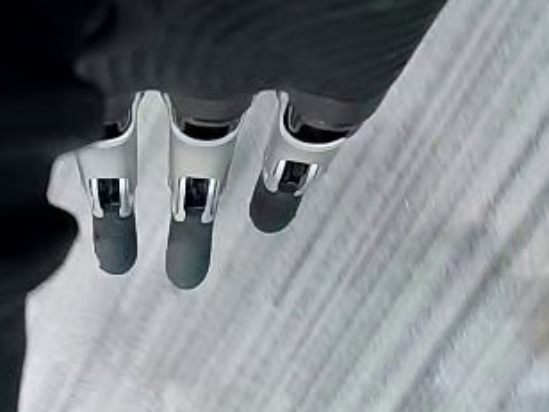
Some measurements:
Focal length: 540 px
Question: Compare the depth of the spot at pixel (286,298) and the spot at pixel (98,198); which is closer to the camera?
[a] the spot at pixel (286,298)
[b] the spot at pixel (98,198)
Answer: b

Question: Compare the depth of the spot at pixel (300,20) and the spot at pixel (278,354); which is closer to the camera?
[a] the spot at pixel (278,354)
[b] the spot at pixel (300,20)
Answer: b

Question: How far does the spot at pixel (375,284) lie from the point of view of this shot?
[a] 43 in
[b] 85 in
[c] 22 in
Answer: c

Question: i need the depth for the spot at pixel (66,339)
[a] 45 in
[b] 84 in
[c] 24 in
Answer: c

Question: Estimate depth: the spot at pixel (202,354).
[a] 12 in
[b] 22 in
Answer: b

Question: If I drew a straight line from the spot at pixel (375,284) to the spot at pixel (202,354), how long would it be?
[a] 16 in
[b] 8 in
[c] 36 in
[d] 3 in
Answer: b

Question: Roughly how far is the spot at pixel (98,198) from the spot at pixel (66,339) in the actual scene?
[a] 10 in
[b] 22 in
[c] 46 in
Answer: b

